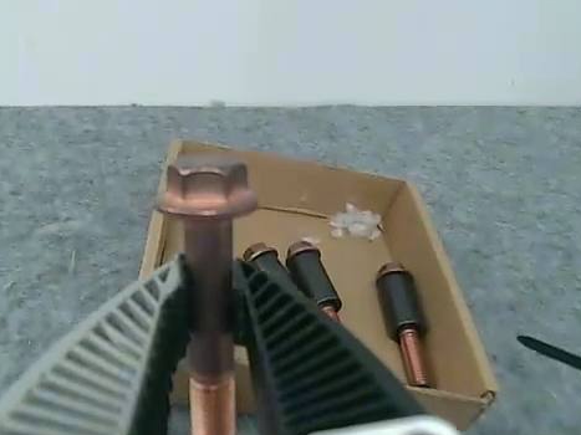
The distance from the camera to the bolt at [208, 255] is 11.3 cm.
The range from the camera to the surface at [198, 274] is 11.4 cm.
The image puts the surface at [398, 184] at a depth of 35.7 cm.
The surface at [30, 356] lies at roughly 24.5 cm from the camera.
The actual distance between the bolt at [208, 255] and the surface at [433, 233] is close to 22.7 cm.
